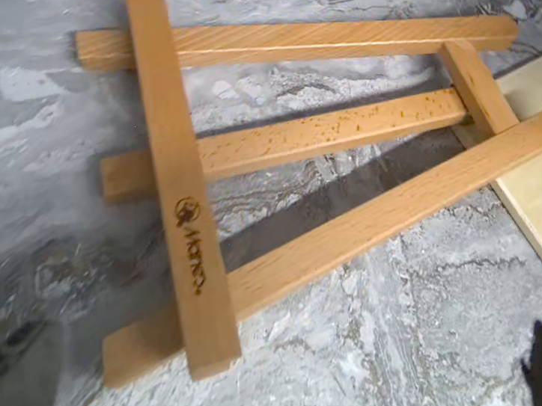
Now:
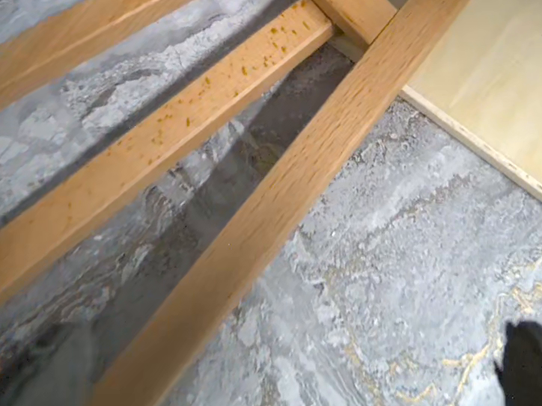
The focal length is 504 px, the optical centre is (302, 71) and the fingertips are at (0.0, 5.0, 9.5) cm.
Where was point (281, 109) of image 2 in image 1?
[408, 154]
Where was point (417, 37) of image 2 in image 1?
[520, 149]
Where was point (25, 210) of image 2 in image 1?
[242, 130]
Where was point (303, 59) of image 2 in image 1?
[435, 128]
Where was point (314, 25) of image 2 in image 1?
[454, 108]
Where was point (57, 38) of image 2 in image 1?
[294, 37]
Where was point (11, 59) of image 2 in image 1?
[262, 36]
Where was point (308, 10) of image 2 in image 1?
[452, 97]
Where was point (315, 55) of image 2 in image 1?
[442, 130]
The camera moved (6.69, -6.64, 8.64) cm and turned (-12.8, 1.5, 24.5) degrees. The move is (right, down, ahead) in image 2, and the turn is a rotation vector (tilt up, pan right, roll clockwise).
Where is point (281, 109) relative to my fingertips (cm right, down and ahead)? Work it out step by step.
Same point in image 1: (408, 154)
Lens distortion: small
Corrected for the turn = (408, 154) rotated by (12.8, -1.5, -24.5) degrees = (395, -4)
Disparity in x = 395 - 281 = 114 px
Pixels from centre = 395 - 302 = 93 px
Depth = (focal length * move right - pixels from centre * move ahead) / disparity = (504 * 6.69 - 93 * 8.64) / 114 = (3371.76 - 803.52) / 114 = 2568.24 / 114 = 22.5 cm
Right of the camera = (x - centre x) * depth / focal length = (281 - 302) * 22.5 / 504 = -0.9 cm
Down from the camera = (y - centre y) * depth / focal length = (109 - 71) * 22.5 / 504 = 1.7 cm
From the fingertips = (right, down, depth) - fingertips = (-0.9, 1.7, 22.5) - (0.0, 5.0, 9.5) = (-0.9, -3.3, 13.0) cm
Between the fingers? no
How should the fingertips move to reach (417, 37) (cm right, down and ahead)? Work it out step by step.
Same point in image 1: (520, 149)
Lens distortion: small, but non-square pixels can throw off triangulation
Depth: about 20.1 cm
Right of the camera: about 4.6 cm
Down from the camera: about -1.2 cm
From the fingertips = (right, down, depth) - fingertips = (4.6, -1.2, 20.1) - (0.0, 5.0, 9.5) = (4.6, -6.2, 10.6) cm
Between the fingers? no
